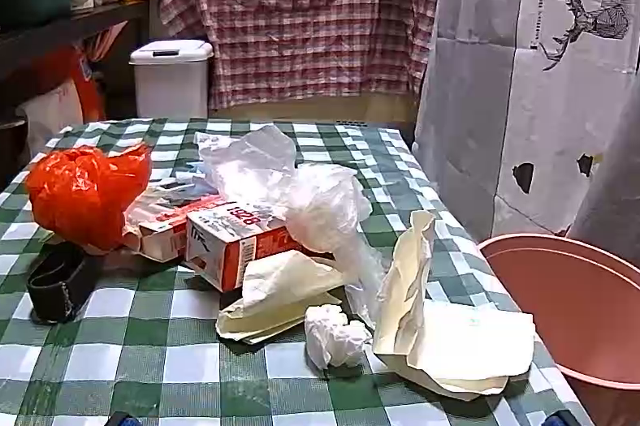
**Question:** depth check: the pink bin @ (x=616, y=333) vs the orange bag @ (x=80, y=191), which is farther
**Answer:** pink bin

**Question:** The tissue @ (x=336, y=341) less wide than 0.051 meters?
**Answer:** Yes

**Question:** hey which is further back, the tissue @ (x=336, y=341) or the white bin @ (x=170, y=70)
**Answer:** white bin

